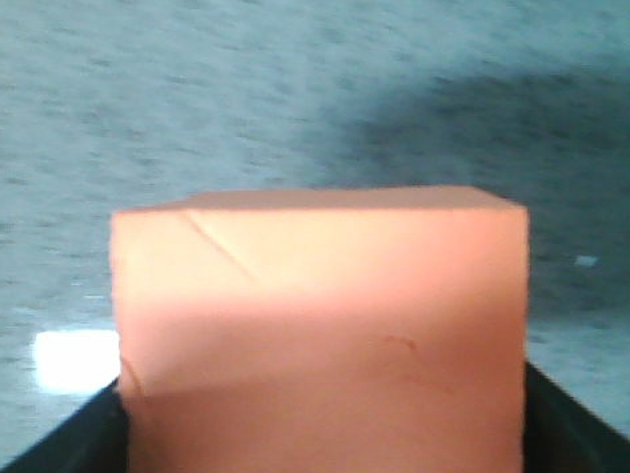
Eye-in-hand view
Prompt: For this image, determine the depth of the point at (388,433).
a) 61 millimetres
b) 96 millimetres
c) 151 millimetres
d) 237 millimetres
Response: b

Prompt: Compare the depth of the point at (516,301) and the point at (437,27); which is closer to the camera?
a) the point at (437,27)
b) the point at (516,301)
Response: b

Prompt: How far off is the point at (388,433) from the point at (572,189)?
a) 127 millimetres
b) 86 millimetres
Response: a

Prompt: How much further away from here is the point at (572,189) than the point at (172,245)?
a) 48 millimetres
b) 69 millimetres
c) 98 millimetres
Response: c

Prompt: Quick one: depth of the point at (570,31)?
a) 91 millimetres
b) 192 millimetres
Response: b

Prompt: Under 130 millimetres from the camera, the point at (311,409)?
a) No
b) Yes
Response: b

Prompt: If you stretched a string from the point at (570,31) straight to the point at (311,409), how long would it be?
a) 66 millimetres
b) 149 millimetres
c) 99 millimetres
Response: b

